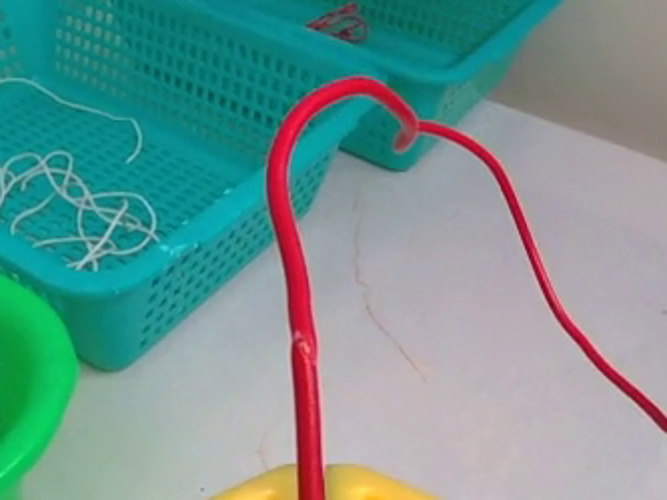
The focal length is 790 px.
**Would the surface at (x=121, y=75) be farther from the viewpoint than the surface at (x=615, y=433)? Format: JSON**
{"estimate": true}

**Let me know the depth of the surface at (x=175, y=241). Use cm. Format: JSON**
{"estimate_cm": 35.5}

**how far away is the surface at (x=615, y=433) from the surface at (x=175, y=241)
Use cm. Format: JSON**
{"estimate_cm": 25.7}

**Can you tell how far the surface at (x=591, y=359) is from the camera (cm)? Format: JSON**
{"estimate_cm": 46.6}

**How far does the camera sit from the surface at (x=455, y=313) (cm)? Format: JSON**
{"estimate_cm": 48.8}

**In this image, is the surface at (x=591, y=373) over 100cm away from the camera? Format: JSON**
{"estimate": false}

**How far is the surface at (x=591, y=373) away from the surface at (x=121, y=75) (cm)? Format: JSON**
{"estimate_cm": 40.3}

